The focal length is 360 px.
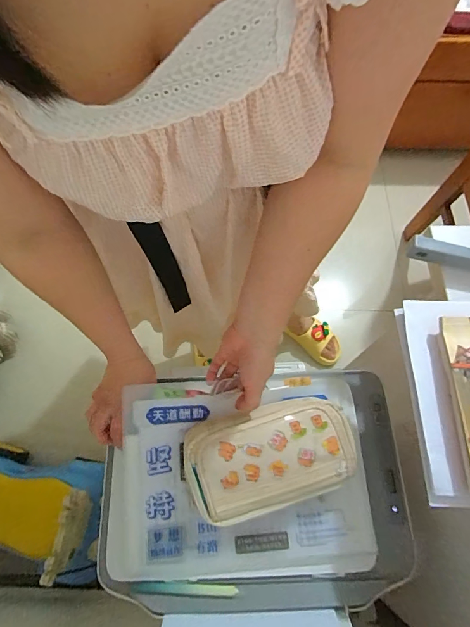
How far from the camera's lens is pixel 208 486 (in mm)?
440

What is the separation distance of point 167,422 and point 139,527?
0.137 meters

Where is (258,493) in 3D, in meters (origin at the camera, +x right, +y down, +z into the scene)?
(0.029, 0.221, 0.443)

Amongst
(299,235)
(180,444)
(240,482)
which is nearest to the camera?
(299,235)

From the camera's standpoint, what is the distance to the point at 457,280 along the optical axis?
1.474ft

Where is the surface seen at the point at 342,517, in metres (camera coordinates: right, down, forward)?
(0.142, 0.270, 0.478)

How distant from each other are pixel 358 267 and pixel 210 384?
4.764 feet

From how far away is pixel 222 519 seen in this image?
1.454 feet

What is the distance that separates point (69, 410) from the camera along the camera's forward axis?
125.5 cm

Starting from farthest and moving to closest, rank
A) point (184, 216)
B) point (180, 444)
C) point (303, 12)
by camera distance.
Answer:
1. point (180, 444)
2. point (184, 216)
3. point (303, 12)

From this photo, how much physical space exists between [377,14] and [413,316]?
310 mm

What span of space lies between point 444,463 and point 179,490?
1.063 ft

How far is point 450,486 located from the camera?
35.8 cm

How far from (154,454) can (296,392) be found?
21.7 cm

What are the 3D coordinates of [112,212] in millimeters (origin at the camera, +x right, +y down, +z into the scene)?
(-102, -84, 301)

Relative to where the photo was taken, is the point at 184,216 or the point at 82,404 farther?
the point at 82,404

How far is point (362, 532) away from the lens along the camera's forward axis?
18.36 inches

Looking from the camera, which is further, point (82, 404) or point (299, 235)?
point (82, 404)

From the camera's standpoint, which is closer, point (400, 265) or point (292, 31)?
point (292, 31)

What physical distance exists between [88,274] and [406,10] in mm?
352

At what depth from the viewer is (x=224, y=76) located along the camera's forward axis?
20.8cm

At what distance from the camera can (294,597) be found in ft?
1.512

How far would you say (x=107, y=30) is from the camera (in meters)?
0.191
